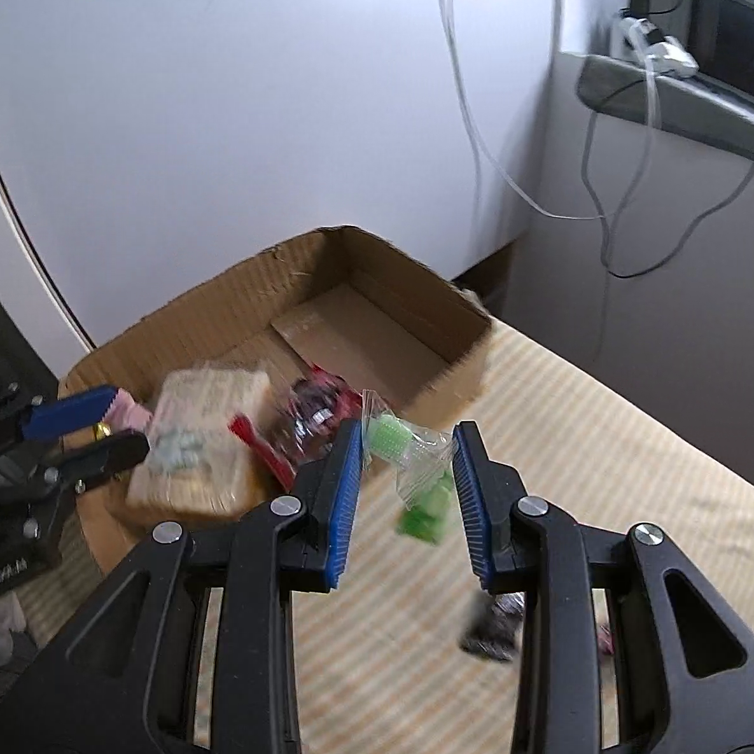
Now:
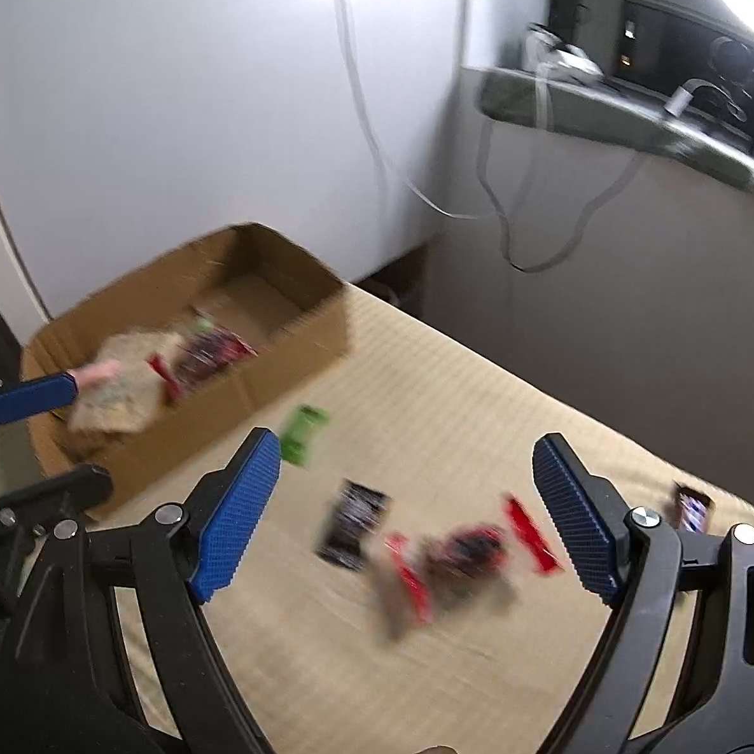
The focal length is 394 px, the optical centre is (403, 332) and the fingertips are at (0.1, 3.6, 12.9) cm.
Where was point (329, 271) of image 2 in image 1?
[468, 301]
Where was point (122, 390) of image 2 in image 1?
[196, 454]
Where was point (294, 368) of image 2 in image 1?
[426, 423]
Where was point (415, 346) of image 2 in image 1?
[552, 384]
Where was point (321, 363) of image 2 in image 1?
[451, 410]
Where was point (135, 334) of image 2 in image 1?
[204, 370]
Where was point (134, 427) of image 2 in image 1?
[216, 509]
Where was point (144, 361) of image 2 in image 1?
[222, 416]
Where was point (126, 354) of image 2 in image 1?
[197, 400]
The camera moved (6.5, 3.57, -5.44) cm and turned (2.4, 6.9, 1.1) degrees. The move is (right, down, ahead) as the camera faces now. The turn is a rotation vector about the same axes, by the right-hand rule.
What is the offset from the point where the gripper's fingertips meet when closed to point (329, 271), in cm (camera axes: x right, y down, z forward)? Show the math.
In image 1: (468, 301)
Lens distortion: small
Corrected for the turn = (468, 301) rotated by (-2.4, -6.9, -1.1) degrees = (419, 317)
Parallax in x = 419 - 329 = 90 px
Pixels from centre = 419 - 403 = 16 px
Depth = (focal length · move right - pixels from centre · move ahead) / parallax = (394 · 6.5 - 16 · (-5.44)) / 90 = (2561 - (-87.04)) / 90 = 2648.04 / 90 = 29.4 cm
Right of the camera ≈ -5.7 cm
Down from the camera ≈ -4.7 cm
From the fingertips = (right, down, depth) - fingertips = (-5.7, -4.7, 29.4) - (0.1, 3.6, 12.9) = (-5.8, -8.3, 16.5) cm
Is that point where the fingertips would close? no
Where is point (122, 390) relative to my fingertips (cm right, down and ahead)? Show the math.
In image 1: (196, 454)
Lens distortion: large, but it mostly cancels out here
Corrected for the turn = (196, 454) rotated by (-2.4, -6.9, -1.1) degrees = (130, 487)
Parallax in y = 487 - 390 = 97 px
Pixels from centre = 487 - 332 = 155 px
Depth = (focal length · move down - pixels from centre · move ahead) / parallax = (394 · 3.57 - 155 · (-5.44)) / 97 = (1406.58 - (-843.2)) / 97 = 2249.78 / 97 = 23.2 cm
Right of the camera ≈ -20.6 cm
Down from the camera ≈ 4.3 cm
From the fingertips = (right, down, depth) - fingertips = (-20.6, 4.3, 23.2) - (0.1, 3.6, 12.9) = (-20.7, 0.7, 10.3) cm
Is that point where the fingertips would close? no
